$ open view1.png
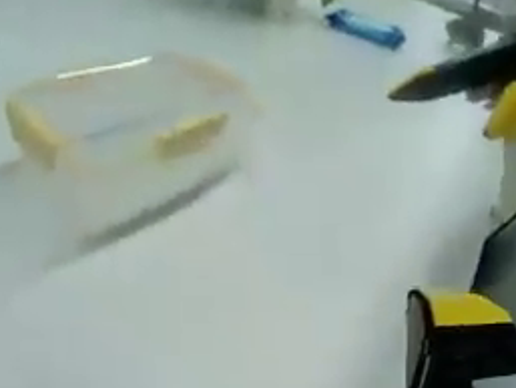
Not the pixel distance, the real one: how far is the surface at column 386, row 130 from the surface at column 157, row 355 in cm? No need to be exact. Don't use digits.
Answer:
Forty centimetres.
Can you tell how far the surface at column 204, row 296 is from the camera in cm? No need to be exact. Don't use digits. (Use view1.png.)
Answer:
Twenty-six centimetres.
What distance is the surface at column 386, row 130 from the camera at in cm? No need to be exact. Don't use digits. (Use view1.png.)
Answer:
Fifty-one centimetres.
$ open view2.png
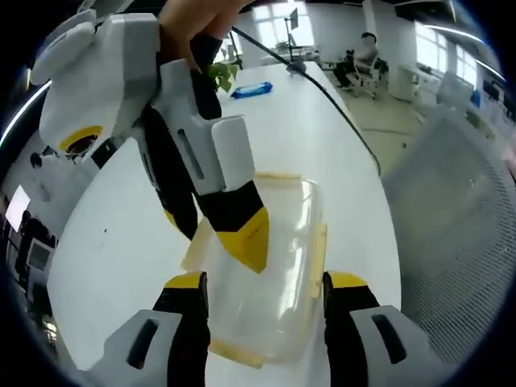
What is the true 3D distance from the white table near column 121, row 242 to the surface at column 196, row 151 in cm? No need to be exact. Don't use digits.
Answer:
Thirty-five centimetres.
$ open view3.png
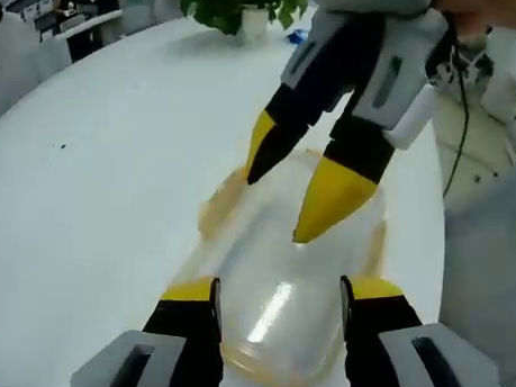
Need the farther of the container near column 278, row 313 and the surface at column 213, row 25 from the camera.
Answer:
The surface at column 213, row 25.
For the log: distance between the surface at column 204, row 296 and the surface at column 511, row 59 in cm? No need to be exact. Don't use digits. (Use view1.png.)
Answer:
Thirty centimetres.
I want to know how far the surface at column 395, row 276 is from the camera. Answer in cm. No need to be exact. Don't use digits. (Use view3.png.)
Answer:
Twenty centimetres.
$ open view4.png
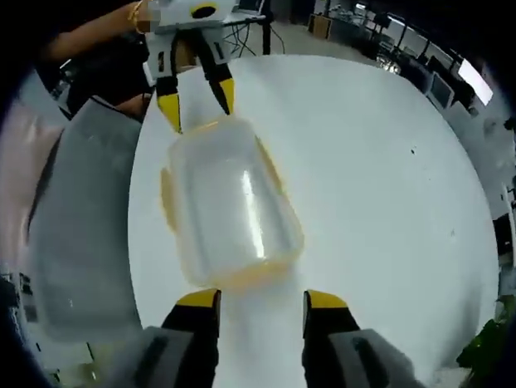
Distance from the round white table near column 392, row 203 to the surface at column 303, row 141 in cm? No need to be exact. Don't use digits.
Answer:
Eighteen centimetres.
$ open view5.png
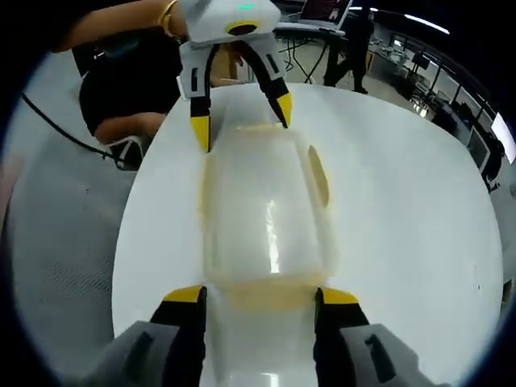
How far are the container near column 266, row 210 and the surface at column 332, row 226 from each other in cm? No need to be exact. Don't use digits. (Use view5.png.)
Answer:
Six centimetres.
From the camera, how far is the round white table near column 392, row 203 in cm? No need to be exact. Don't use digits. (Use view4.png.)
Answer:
Twenty-three centimetres.
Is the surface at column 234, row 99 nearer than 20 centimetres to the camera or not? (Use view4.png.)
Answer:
No.
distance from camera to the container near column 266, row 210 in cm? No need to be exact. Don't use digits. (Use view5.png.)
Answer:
Sixteen centimetres.
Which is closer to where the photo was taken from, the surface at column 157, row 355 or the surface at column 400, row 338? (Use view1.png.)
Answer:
The surface at column 157, row 355.
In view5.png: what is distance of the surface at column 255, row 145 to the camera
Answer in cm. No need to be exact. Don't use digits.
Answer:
Twenty centimetres.
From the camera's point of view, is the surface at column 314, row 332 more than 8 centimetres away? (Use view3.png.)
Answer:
Yes.
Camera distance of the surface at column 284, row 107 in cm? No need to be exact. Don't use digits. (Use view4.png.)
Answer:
Thirty-two centimetres.
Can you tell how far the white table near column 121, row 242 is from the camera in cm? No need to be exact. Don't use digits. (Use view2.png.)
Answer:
Twenty-six centimetres.
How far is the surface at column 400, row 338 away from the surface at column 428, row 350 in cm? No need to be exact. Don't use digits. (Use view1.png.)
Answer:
Twenty centimetres.
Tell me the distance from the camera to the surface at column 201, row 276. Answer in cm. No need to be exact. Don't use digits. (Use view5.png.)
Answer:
Thirteen centimetres.
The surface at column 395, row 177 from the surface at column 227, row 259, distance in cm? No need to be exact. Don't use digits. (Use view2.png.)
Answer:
Twenty-eight centimetres.
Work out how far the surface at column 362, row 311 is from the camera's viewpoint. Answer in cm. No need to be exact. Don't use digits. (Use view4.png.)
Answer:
Sixteen centimetres.
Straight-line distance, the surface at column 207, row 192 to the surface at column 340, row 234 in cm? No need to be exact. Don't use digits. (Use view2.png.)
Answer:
Eighteen centimetres.
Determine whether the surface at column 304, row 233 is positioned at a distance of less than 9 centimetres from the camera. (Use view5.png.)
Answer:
No.
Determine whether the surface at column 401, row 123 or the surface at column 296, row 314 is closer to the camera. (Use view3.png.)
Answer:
The surface at column 401, row 123.
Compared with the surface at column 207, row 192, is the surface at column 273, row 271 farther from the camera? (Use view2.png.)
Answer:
Yes.
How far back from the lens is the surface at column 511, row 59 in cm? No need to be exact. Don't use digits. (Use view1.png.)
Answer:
Thirty centimetres.
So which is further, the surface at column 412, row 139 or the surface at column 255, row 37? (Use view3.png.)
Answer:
The surface at column 255, row 37.
